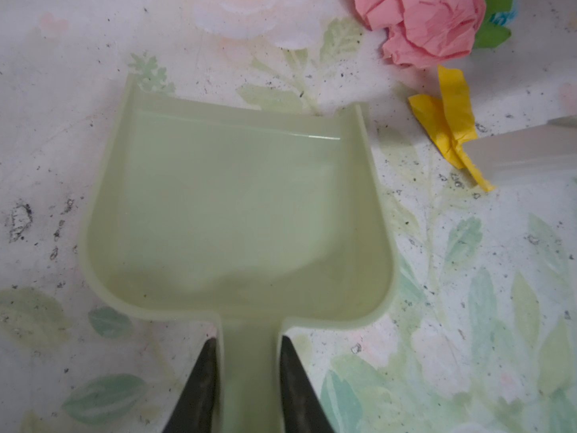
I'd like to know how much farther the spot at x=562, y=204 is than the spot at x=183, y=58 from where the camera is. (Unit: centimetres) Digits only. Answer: 7.9
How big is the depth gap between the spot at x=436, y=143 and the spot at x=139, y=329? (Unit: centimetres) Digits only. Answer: 8.1
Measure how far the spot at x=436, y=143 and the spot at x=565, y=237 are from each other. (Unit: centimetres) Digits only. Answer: 11.9
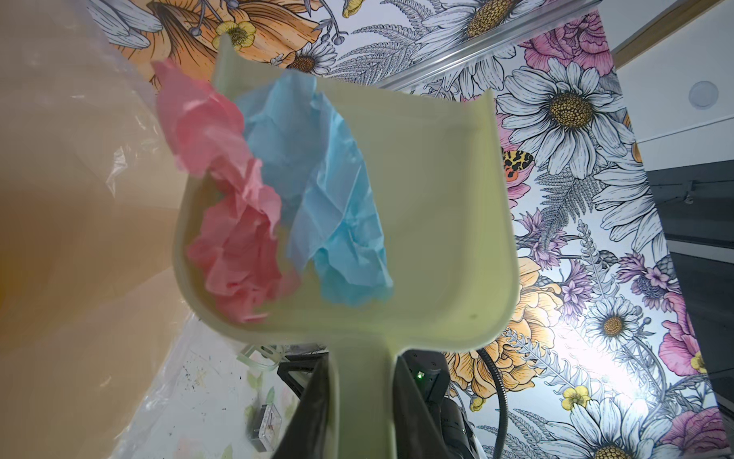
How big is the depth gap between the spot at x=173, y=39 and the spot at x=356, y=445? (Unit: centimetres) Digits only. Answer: 27.3
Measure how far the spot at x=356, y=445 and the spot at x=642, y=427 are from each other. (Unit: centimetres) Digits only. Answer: 100.6
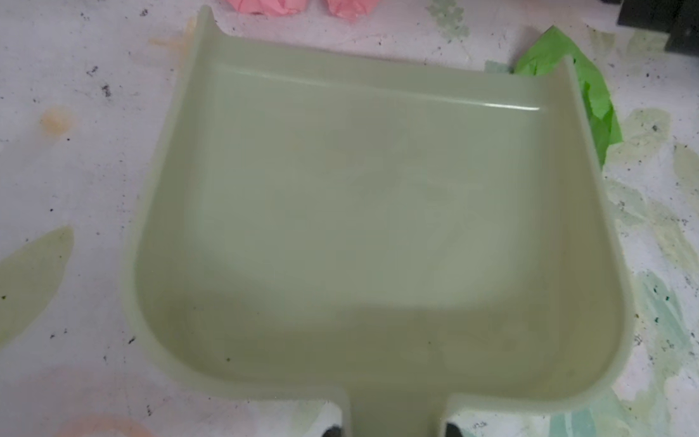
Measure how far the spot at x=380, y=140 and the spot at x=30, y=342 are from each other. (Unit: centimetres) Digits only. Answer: 15.7
